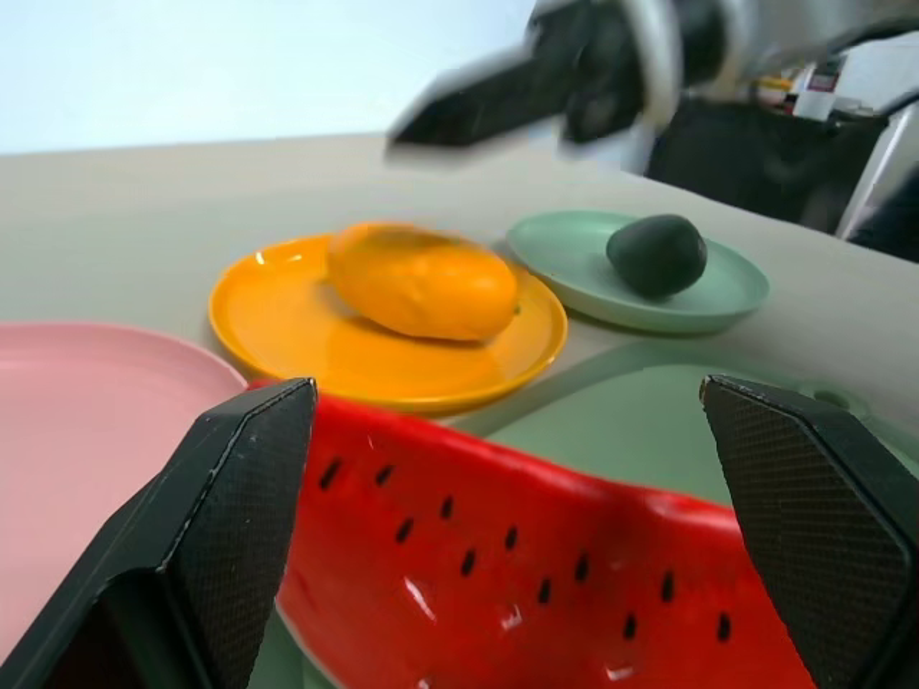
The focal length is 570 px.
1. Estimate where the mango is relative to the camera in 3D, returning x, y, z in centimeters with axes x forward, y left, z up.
(28.1, 1.9, 3.4)
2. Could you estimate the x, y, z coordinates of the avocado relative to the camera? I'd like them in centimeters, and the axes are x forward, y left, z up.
(36.9, -12.8, 6.0)
